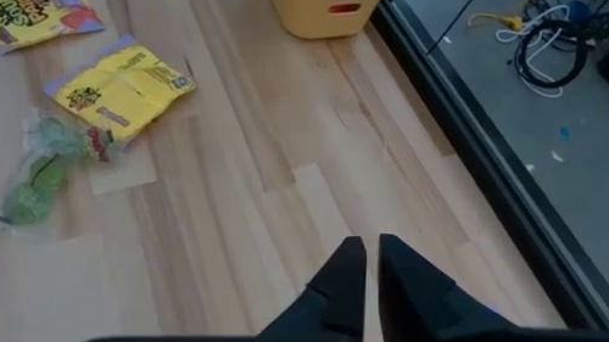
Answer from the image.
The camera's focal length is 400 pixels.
Depth reading at the point at 119,144? Tell me briefly.
Somewhere near 28.4cm.
Depth reading at the point at 597,206? Tell me briefly.
Somewhere near 149.9cm.
Depth reading at the point at 40,228? Tell me briefly.
Somewhere near 25.4cm.
